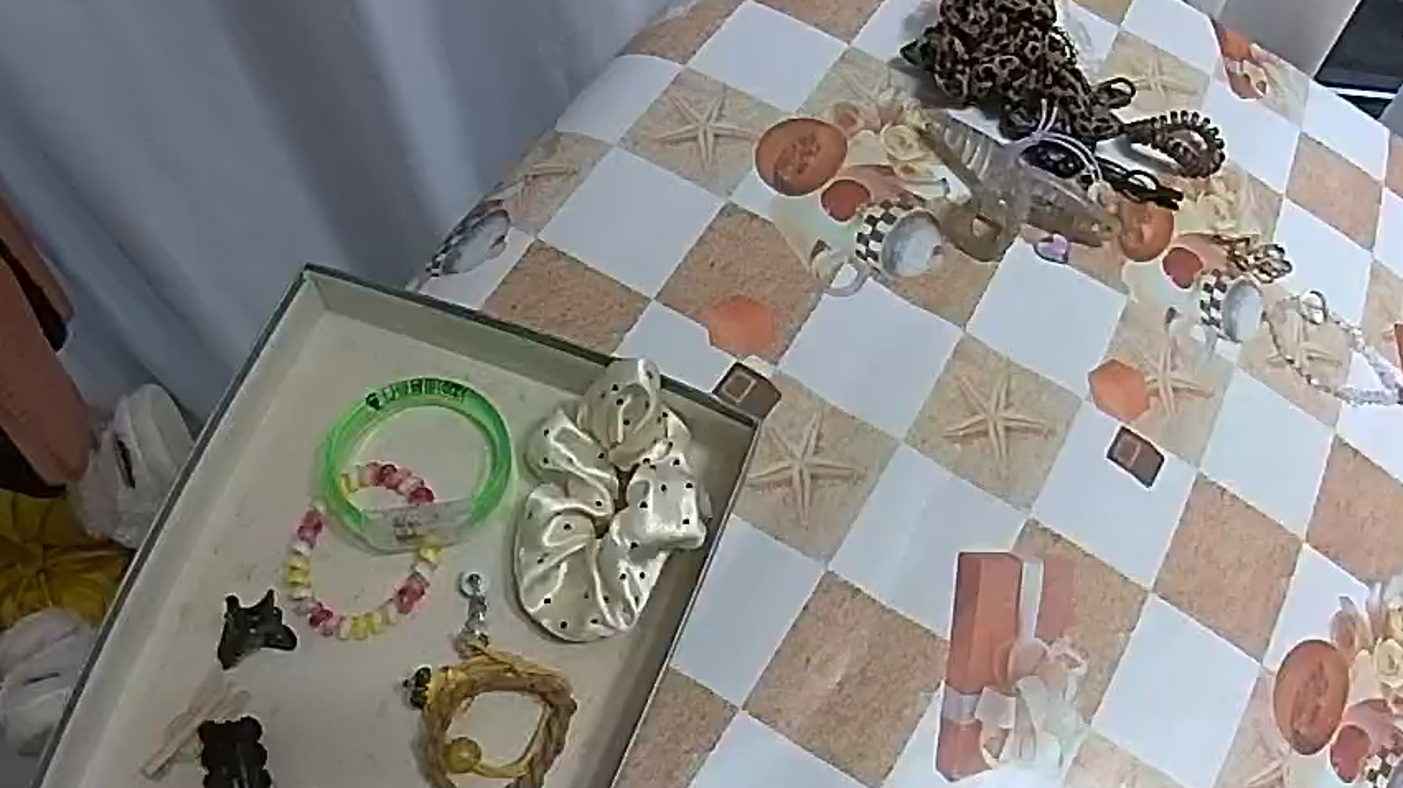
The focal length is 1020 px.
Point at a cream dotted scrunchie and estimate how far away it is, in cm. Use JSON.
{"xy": [615, 495], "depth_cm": 39.3}
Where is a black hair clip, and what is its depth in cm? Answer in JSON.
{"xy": [231, 749], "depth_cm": 37.4}
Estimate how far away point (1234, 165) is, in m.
0.459
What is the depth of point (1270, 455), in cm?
40.1
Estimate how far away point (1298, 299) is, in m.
0.427
